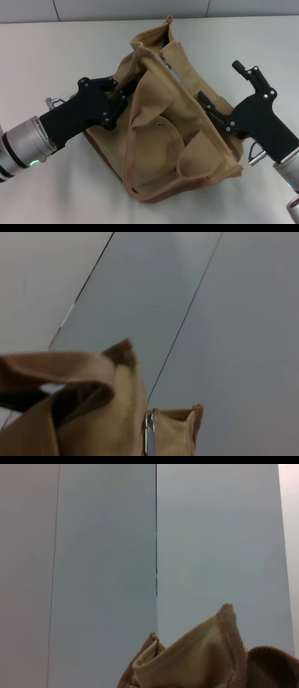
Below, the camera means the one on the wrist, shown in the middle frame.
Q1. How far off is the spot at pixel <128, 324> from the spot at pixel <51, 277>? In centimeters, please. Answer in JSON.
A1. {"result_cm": 30.2}

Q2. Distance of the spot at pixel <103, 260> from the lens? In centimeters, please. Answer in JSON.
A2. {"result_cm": 97.5}

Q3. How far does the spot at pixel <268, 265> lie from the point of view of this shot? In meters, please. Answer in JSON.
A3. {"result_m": 0.677}

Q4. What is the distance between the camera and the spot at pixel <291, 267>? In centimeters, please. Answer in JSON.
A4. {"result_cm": 64.8}

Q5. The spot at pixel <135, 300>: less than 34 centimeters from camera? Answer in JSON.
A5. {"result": false}

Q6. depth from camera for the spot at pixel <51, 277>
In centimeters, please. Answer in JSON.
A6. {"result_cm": 91.3}

